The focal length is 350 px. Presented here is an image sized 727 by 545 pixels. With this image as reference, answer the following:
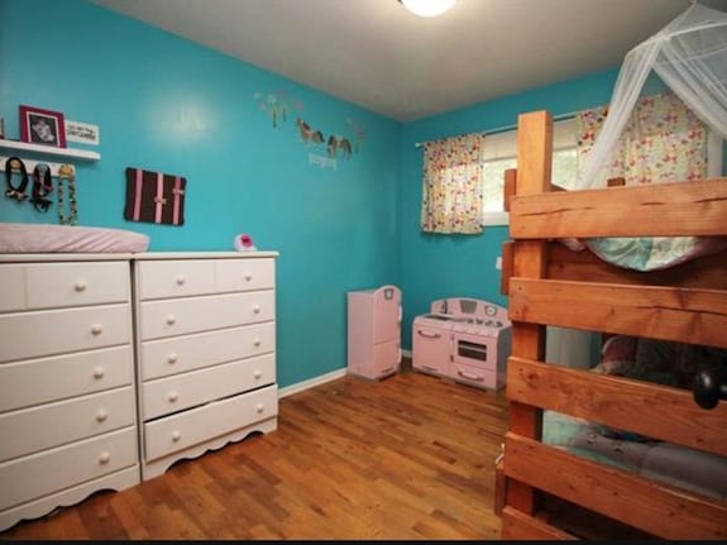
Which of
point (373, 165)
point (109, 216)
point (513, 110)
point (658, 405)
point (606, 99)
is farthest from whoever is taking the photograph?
point (373, 165)

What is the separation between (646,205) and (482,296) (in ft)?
7.69

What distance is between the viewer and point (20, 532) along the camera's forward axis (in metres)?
1.49

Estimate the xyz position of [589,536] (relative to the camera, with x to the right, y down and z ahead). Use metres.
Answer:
(0.88, 1.03, 1.34)

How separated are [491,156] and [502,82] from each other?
628 millimetres

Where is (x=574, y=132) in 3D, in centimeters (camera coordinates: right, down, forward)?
(170, -113, 276)

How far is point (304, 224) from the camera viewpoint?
303 centimetres

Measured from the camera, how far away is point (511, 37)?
2.20 meters

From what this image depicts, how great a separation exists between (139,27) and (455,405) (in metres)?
3.25

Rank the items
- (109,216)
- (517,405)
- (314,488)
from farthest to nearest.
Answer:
(109,216) > (314,488) > (517,405)

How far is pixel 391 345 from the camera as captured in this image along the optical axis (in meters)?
3.29

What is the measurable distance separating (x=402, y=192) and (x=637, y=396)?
10.3 ft

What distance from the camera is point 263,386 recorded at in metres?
2.28

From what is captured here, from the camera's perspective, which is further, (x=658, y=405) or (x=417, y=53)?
(x=417, y=53)

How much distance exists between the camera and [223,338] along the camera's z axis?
209 cm

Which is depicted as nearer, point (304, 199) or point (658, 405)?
point (658, 405)

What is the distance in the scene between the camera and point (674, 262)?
105 cm

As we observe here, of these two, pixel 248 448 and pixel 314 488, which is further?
pixel 248 448

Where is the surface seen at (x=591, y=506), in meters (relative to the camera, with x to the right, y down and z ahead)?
(0.79, 0.81, 1.19)

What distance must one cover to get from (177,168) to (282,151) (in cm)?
83

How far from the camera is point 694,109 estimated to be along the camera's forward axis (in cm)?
136

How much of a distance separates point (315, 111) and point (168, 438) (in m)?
2.61

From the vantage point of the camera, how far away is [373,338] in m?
3.14
